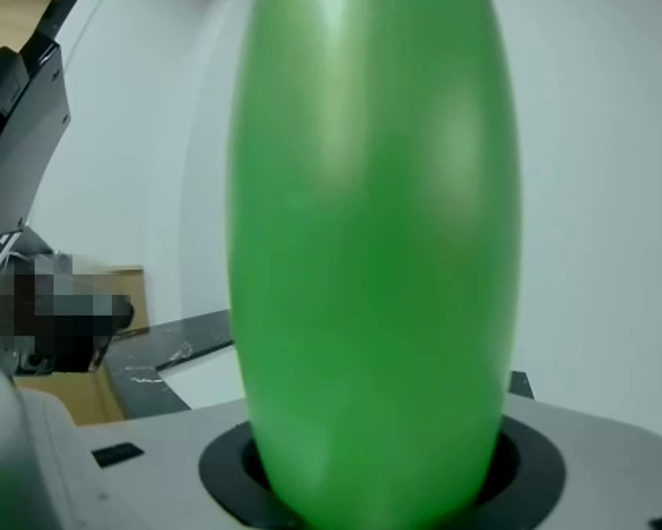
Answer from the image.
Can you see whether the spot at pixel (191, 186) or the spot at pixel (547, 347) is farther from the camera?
spot at pixel (191, 186)
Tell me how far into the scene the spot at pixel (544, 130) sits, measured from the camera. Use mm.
341
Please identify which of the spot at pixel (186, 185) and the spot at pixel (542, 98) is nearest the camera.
spot at pixel (542, 98)
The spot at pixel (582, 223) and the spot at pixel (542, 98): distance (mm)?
301
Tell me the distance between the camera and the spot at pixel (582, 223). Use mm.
313
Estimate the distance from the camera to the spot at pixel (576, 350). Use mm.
325
